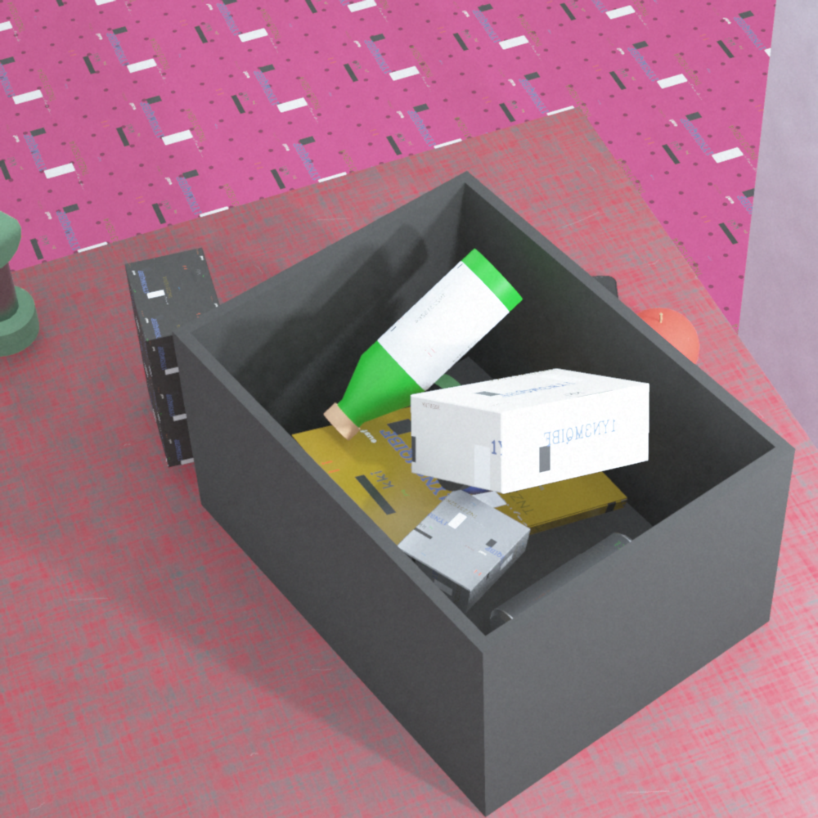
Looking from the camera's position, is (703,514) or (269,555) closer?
(703,514)

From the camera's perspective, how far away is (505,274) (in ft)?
6.11

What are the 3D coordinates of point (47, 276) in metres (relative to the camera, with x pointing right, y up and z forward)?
(-0.349, 0.128, 2.096)

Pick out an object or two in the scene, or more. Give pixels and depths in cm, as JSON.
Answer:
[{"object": "box", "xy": [528, 429], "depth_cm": 158.1}]

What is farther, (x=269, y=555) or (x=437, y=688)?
(x=269, y=555)

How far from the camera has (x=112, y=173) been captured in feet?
10.42

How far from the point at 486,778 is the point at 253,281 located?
63.0 centimetres

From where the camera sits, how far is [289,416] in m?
1.89

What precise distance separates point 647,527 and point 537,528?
0.473 ft

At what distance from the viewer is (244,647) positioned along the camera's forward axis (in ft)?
5.90

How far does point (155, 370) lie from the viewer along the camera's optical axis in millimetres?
1836

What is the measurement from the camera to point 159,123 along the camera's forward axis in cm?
324.5

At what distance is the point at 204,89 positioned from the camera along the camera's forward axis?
329.3cm

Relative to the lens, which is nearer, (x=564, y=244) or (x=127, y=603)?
(x=127, y=603)

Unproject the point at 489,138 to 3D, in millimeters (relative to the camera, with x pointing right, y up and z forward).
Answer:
(82, 275, 2207)

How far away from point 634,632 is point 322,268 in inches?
15.77

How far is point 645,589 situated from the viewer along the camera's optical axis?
1.62 m

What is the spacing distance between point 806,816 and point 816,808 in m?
0.01
